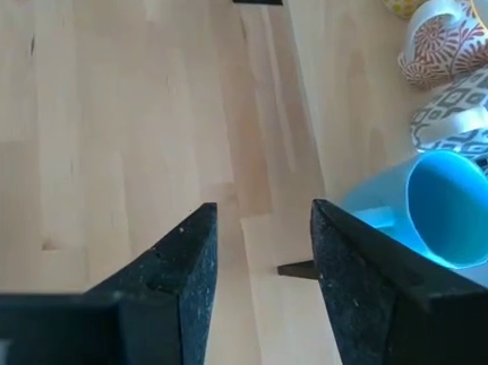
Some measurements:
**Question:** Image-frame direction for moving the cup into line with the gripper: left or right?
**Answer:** left

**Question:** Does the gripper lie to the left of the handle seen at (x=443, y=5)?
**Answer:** yes

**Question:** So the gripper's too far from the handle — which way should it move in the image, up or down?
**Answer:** up

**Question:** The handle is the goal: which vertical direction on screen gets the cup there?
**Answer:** up

